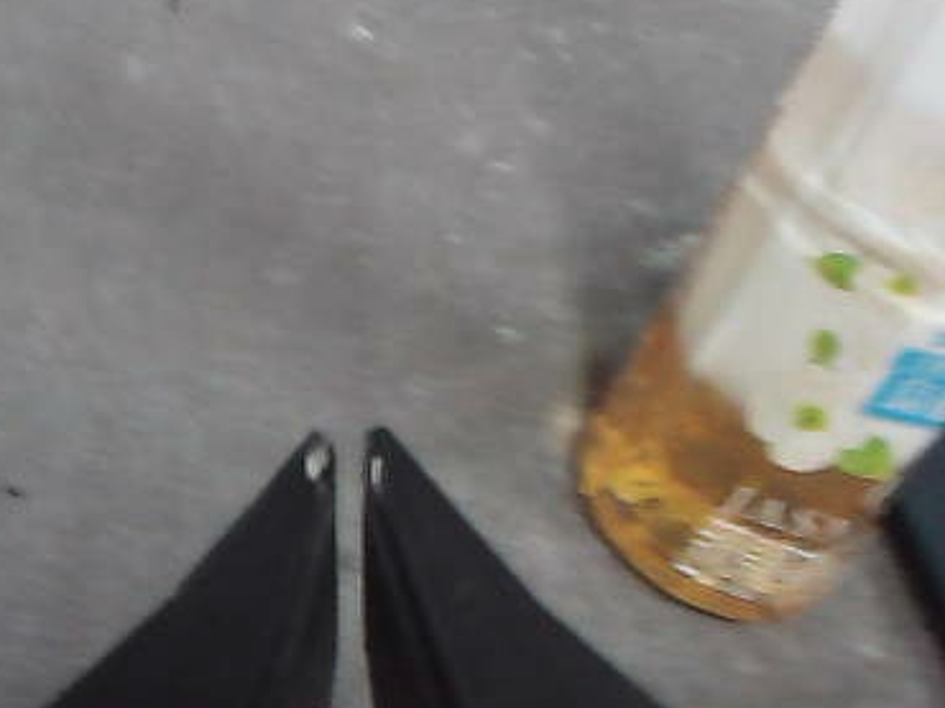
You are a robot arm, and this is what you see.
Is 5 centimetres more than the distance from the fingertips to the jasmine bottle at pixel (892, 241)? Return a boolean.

False

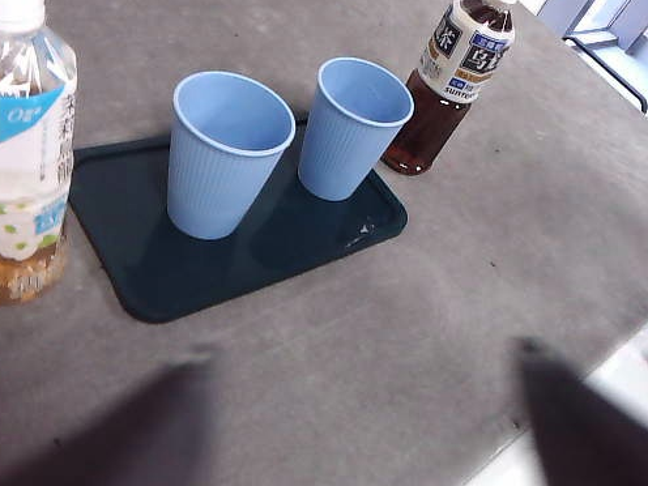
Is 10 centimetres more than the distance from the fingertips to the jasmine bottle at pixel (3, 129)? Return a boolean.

False

